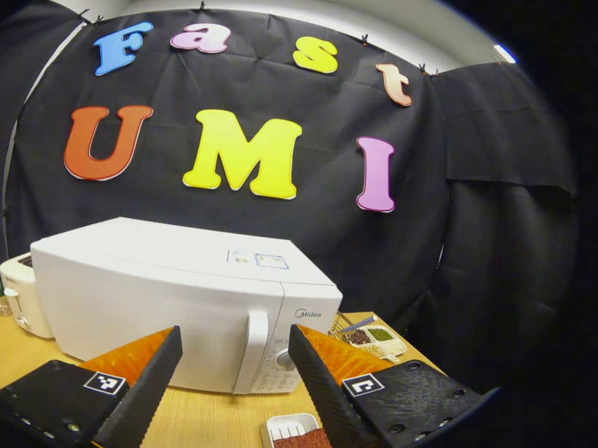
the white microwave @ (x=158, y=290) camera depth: 0.184 meters
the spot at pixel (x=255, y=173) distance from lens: 0.665 meters
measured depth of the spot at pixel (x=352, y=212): 0.737 meters
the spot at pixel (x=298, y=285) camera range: 0.254 meters
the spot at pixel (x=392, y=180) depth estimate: 0.782 meters
